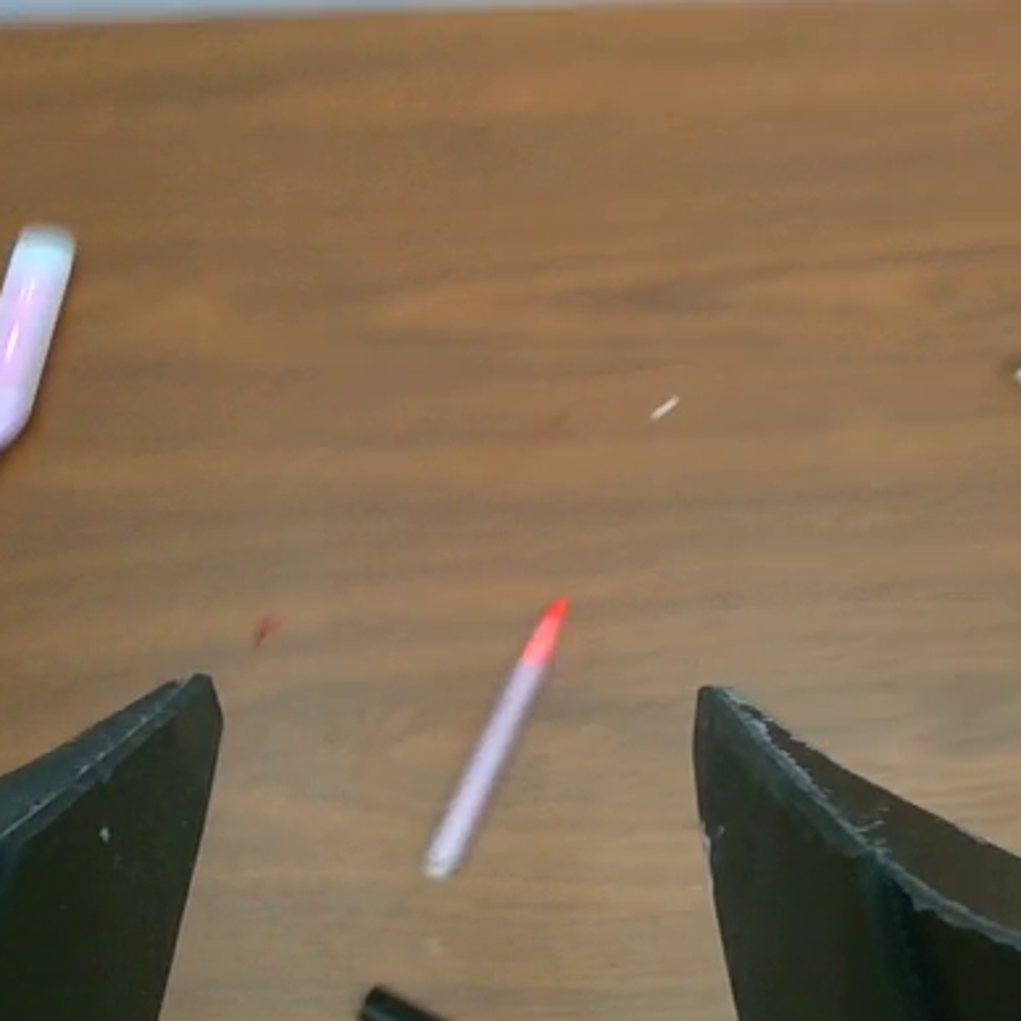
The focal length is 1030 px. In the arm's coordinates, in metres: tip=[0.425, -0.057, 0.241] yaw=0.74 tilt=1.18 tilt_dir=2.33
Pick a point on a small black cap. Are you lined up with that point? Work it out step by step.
Small black cap: pixel (401, 1019)
Spot straight below the gripper: (497, 822)
Error right in the picture ≈ -0.030 m
Error up in the picture ≈ -0.063 m
Picture right, in the arm's axes = (cos(yaw), sin(yaw)) = (cos(0.74), sin(0.74)) = (0.738, 0.674)
Picture up, in the arm's axes = (-sin(yaw), cos(yaw)) = (-0.674, 0.738)
Move = error right * picture right + error up * picture up = -0.030 * (0.738, 0.674) + (-0.063) * (-0.674, 0.738) = (0.020, -0.067) m
Goal = tip + move = (0.425, -0.057) + (0.020, -0.067) = (0.445, -0.124) m
Distance to move = sqrt(0.020^2 + (-0.067)^2) = 0.070 m
Lined up (within 0.02 m)? 0.070 >= 0.02, so no
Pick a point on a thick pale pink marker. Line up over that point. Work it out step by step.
Thick pale pink marker: pixel (38, 269)
Spot straight below the gripper: (497, 822)
Error right in the picture ≈ -0.185 m
Error up in the picture ≈ 0.215 m
Picture right, in the arm's axes = (cos(yaw), sin(yaw)) = (cos(0.74), sin(0.74)) = (0.738, 0.674)
Picture up, in the arm's axes = (-sin(yaw), cos(yaw)) = (-0.674, 0.738)
Move = error right * picture right + error up * picture up = -0.185 * (0.738, 0.674) + 0.215 * (-0.674, 0.738) = (-0.281, 0.034) m
Goal = tip + move = (0.425, -0.057) + (-0.281, 0.034) = (0.144, -0.023) m
Distance to move = sqrt((-0.281)^2 + 0.034^2) = 0.283 m
Lined up before moving (within 0.02 m)? 0.283 >= 0.02, so no
